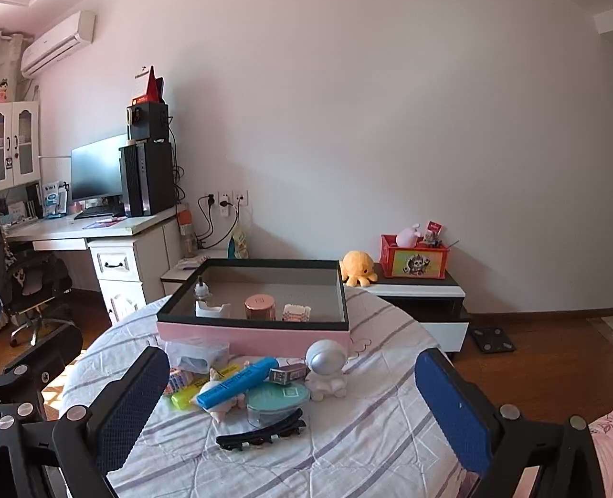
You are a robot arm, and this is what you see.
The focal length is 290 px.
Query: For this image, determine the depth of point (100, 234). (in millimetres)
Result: 1111 mm
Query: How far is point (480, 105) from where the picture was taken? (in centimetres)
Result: 131.2 cm
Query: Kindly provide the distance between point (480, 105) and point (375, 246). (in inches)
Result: 41.5 in
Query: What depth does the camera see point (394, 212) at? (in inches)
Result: 60.4 in
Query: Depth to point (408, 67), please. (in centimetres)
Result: 130.1 cm
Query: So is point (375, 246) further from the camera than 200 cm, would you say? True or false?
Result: false
